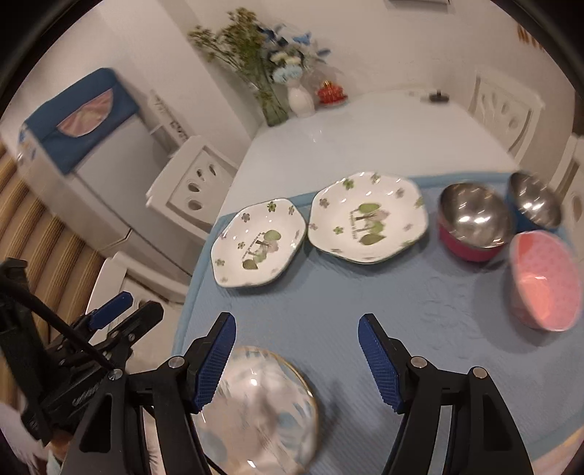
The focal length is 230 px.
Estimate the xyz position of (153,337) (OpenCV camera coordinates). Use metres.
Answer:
(-0.318, 0.178, 0.417)

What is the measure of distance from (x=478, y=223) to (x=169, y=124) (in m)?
0.982

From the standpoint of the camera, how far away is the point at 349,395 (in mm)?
225

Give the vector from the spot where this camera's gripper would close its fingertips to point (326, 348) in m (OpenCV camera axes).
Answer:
(0.040, 0.077, 0.140)

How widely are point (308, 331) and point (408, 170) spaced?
359 mm

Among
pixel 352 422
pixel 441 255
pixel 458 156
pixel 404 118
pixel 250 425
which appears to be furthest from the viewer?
pixel 404 118

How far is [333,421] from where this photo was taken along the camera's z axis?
8.38 inches

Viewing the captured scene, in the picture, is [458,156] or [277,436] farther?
[458,156]

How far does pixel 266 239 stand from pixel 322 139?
1.207 ft

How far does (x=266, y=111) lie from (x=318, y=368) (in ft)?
2.817

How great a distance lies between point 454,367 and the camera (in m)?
0.189

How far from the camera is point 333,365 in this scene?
253 mm

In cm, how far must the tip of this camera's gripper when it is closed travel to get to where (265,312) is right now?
21.0

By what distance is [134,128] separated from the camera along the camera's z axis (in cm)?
74.9

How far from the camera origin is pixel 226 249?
421mm

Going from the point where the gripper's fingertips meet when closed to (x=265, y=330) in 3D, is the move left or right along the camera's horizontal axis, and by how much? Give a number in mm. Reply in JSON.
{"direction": "left", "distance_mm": 42}

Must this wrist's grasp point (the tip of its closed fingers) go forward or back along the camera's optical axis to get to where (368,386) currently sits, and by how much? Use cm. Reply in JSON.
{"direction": "forward", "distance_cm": 9.3}

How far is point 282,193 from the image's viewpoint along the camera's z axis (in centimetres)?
49.1

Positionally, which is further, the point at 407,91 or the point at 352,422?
the point at 407,91

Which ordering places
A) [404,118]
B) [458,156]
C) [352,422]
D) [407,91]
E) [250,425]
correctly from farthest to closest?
[407,91] > [404,118] > [458,156] > [250,425] > [352,422]

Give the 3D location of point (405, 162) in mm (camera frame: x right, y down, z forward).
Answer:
(234, -202, 399)

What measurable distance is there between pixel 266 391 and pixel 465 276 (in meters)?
0.307

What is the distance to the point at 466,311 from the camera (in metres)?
0.215

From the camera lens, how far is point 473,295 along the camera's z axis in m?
0.219

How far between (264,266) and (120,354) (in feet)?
0.927

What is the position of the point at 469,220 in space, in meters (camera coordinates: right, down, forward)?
(0.253, -0.056, 0.247)

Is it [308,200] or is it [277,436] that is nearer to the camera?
[277,436]
